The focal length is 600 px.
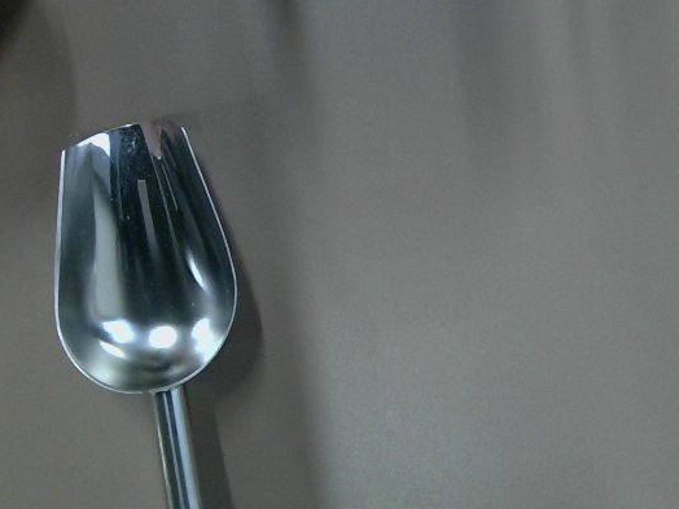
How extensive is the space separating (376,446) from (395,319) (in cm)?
7.6

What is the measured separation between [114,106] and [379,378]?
0.716 feet

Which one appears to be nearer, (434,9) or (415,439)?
(434,9)

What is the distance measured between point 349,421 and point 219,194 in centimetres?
15.2

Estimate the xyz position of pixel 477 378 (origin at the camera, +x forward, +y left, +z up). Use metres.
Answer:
(0.345, -0.079, -0.072)

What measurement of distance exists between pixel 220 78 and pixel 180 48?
2.8 centimetres

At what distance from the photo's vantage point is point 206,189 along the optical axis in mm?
339

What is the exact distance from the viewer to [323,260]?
34.5cm

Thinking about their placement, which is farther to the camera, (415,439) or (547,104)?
(415,439)

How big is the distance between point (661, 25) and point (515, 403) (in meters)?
0.225

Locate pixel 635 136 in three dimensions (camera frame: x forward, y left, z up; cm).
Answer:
(32.4, -16.4, 6.5)

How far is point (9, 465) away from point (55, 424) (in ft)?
0.130

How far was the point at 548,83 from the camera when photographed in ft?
1.067

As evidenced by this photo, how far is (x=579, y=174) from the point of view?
32.9 centimetres

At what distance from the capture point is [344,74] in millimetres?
334

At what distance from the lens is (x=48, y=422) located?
0.367 m

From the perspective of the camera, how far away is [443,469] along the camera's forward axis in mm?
351

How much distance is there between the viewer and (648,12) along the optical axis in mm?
318

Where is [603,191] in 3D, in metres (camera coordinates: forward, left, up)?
(0.329, -0.147, 0.035)

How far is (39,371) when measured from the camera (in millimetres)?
365
